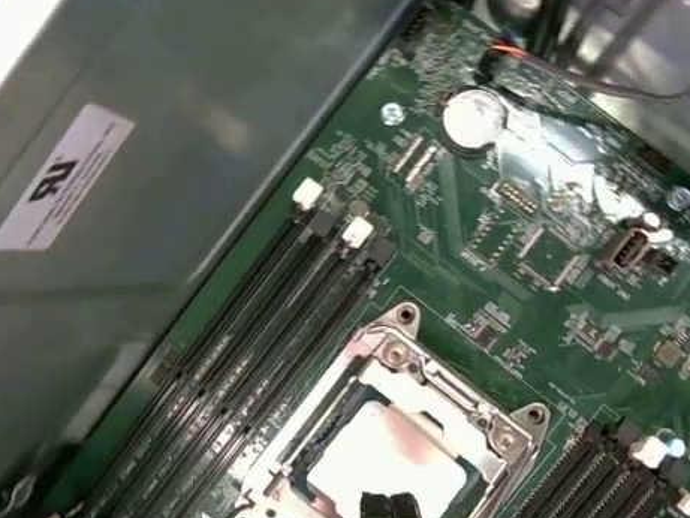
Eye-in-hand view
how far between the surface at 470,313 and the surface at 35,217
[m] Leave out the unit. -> 0.141
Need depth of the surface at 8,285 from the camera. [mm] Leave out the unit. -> 110
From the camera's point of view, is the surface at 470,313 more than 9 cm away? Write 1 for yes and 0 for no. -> 1
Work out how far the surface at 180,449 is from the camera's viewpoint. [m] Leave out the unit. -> 0.210
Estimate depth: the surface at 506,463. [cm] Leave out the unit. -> 19.4
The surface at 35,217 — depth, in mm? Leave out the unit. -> 103
